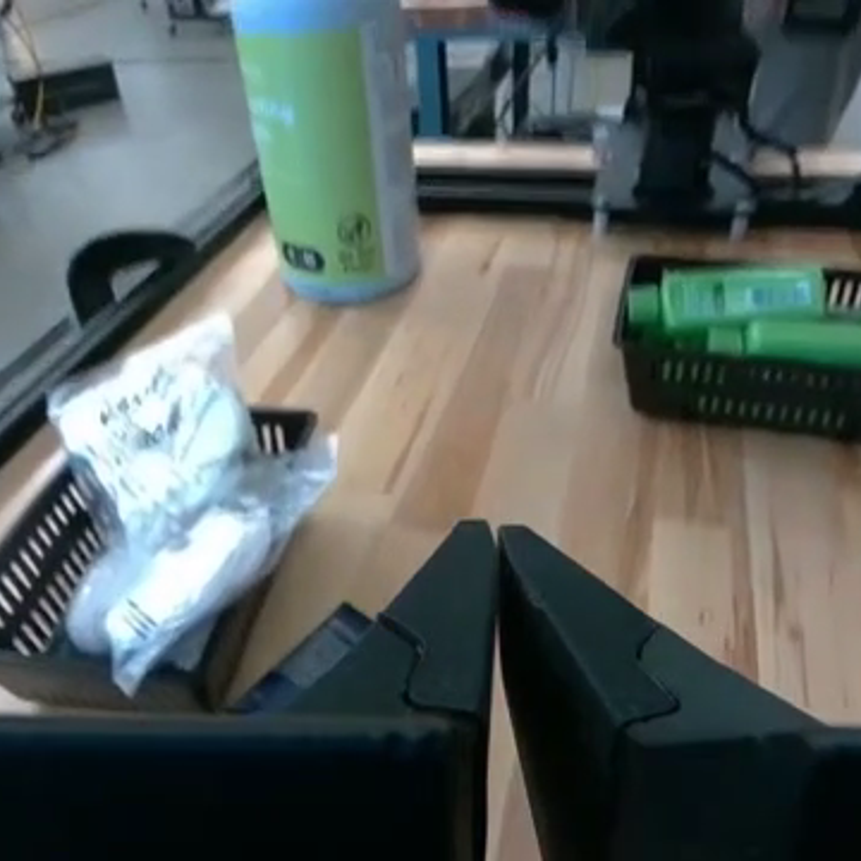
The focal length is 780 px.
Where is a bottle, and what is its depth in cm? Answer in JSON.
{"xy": [321, 46], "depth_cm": 47.0}
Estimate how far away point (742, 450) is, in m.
0.418
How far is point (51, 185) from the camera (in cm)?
359.2
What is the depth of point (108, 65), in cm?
460.7
